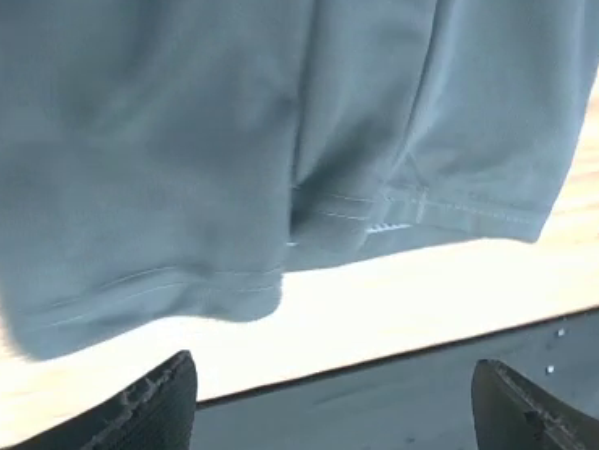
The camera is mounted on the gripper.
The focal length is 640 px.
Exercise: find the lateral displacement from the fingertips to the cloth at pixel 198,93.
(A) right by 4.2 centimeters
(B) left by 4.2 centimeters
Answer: B
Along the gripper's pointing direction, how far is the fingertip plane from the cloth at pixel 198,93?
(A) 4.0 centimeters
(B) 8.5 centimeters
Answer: B
